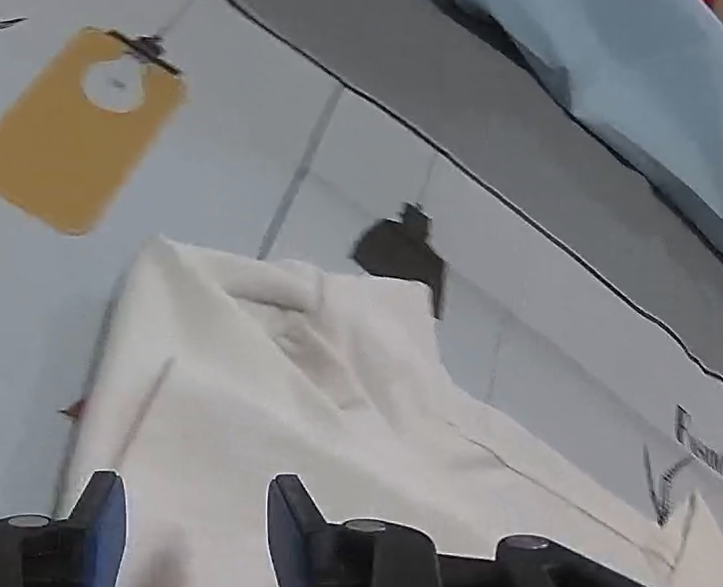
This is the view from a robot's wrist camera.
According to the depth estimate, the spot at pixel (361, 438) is 0.311 m from the camera.
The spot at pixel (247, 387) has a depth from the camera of 0.282 m.
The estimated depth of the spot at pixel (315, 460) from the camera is 0.289 m.
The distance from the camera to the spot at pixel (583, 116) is 0.573 m.
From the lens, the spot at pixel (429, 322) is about 0.362 m away.
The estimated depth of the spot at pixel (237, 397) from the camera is 0.278 m.
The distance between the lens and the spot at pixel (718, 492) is 0.467 m.
